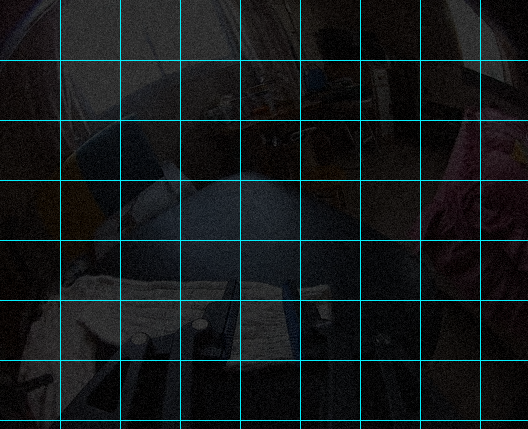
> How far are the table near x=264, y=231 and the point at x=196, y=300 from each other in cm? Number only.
14.4
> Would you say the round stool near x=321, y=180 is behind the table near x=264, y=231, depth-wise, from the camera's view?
yes
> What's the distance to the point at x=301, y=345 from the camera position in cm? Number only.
6.9
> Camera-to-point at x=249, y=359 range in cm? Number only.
16.3
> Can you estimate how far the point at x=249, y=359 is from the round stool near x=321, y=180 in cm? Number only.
95.6
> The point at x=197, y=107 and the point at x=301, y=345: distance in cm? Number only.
139.3
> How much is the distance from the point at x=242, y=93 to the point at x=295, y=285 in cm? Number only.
146.4
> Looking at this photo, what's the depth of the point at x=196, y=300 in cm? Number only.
23.5
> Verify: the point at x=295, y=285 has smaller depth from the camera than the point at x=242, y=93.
yes
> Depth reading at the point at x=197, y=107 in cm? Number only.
109.8
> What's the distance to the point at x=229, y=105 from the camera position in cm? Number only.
99.0
